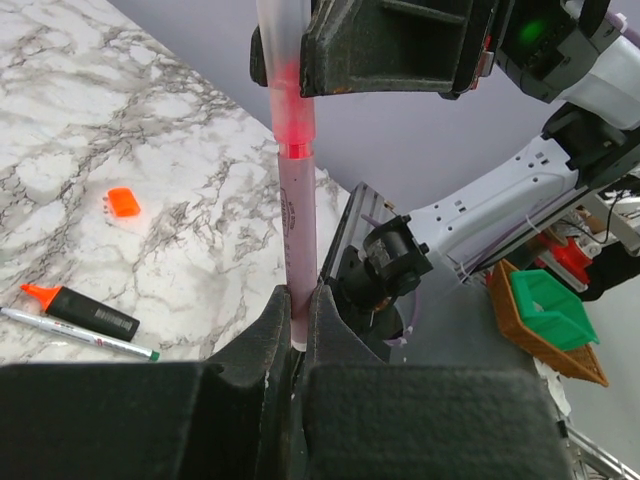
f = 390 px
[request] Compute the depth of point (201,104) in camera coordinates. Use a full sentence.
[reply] The range from the camera to point (201,104) is 67 cm.
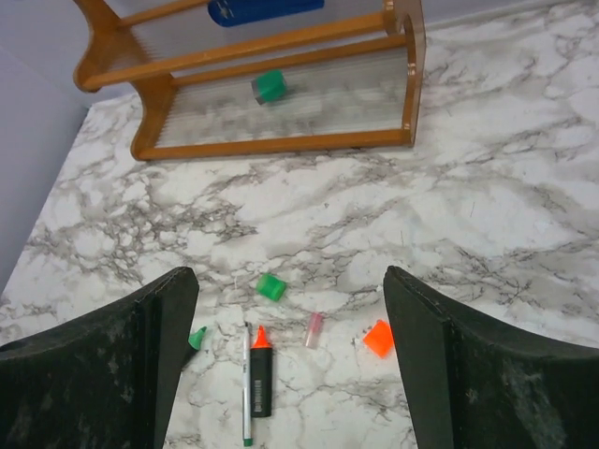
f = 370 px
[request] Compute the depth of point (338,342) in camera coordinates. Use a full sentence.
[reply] The range from the camera to point (338,342) is 41 cm.
